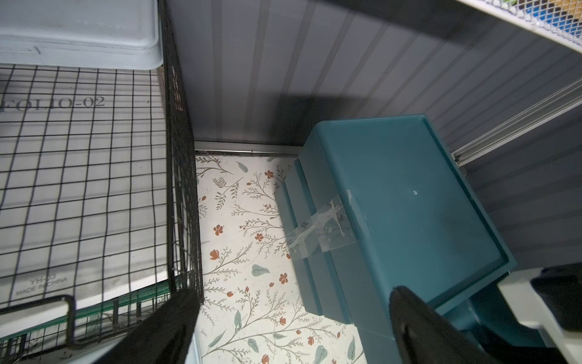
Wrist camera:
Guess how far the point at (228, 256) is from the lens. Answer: It's roughly 352mm from the lens.
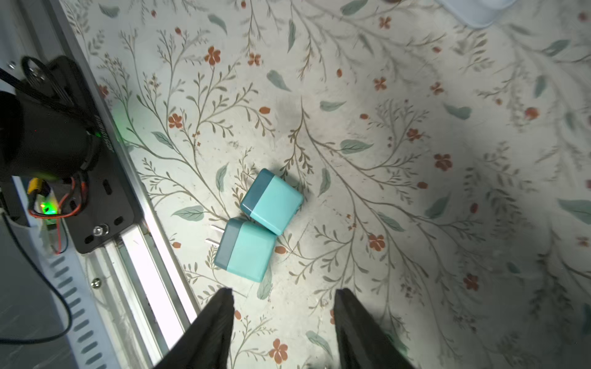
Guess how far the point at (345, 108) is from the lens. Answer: It's roughly 211mm from the lens.
